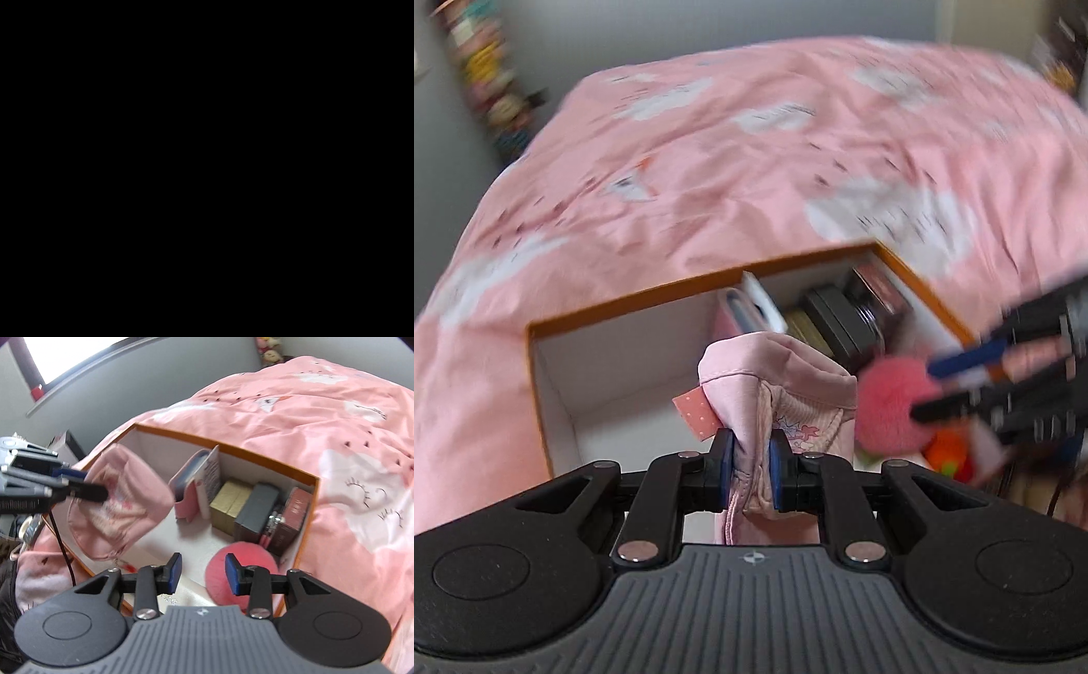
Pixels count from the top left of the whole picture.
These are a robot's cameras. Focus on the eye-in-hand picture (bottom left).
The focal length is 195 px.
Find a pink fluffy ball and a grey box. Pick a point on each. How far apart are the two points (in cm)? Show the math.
Pink fluffy ball: at (248, 552), depth: about 21.7 cm
Grey box: at (259, 508), depth: about 24.3 cm
Difference in the image plane: about 5.5 cm
Depth difference = 24.3 - 21.7 = 2.6 cm
Total distance = sqrt(difference in the image plane^2 + depth difference^2) = sqrt(5.5^2 + 2.6^2) = 6.1 cm
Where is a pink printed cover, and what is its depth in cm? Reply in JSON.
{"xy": [336, 428], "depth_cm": 31.0}
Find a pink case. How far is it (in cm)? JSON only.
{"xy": [186, 498], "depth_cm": 26.9}
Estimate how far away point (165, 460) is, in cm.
34.2
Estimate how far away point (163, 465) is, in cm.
36.0
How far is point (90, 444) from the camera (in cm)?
115.5
